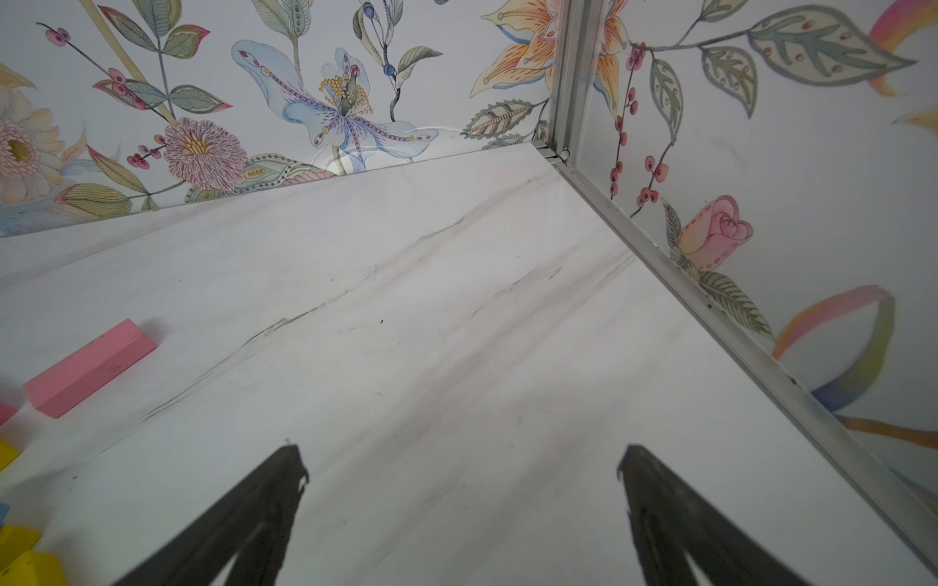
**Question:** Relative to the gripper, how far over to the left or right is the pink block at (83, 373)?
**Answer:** My estimate is 245 millimetres to the left.

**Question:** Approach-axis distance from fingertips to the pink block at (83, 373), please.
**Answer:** Looks like 101 millimetres.

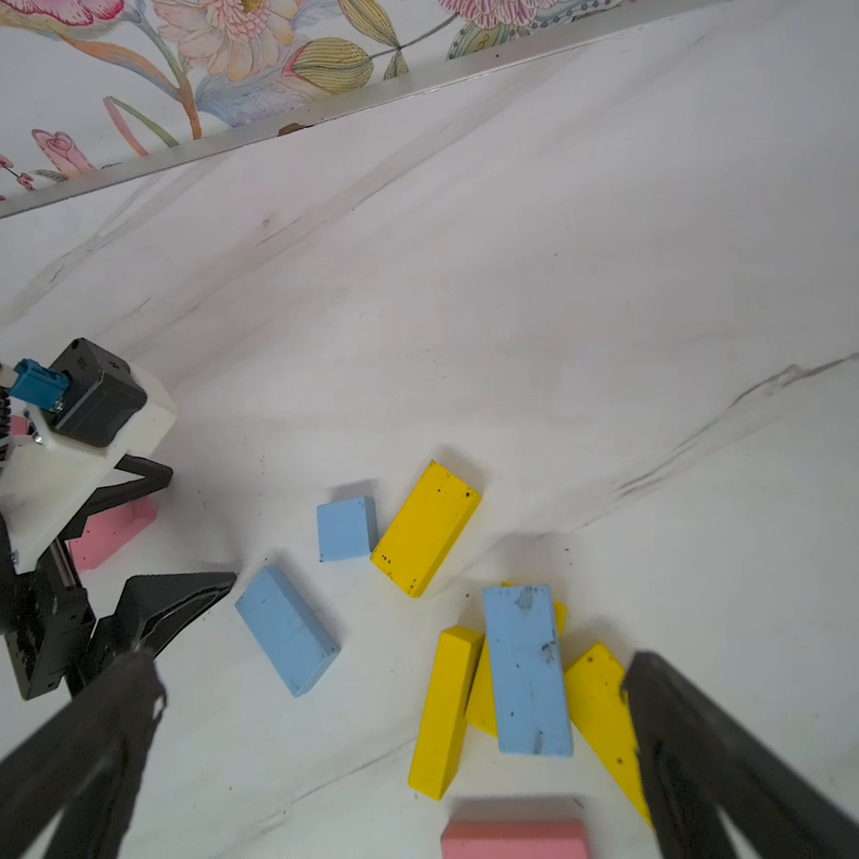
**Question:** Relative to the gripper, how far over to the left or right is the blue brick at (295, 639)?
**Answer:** My estimate is 50 millimetres to the left.

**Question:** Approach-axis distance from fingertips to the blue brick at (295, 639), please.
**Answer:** Looks like 118 millimetres.

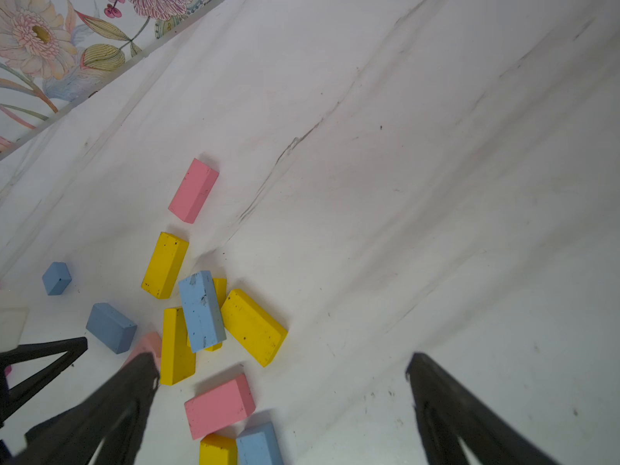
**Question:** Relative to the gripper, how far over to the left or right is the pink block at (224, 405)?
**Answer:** My estimate is 48 millimetres to the left.

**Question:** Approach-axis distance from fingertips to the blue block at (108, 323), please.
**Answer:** Looks like 149 millimetres.

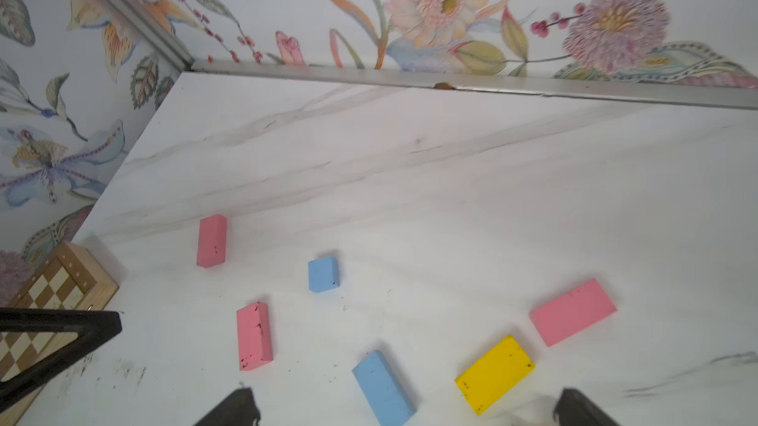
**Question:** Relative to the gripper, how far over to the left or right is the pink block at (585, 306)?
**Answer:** My estimate is 149 millimetres to the right.

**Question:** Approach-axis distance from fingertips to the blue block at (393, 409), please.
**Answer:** Looks like 113 millimetres.

